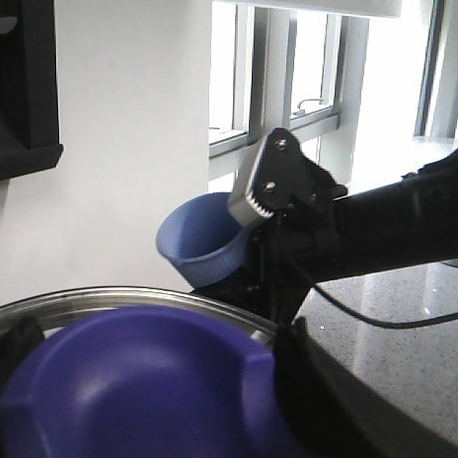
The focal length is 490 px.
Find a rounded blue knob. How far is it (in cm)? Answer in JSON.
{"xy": [142, 386], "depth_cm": 10.4}
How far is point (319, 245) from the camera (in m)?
0.320
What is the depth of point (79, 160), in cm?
54.9
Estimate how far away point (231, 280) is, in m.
0.334
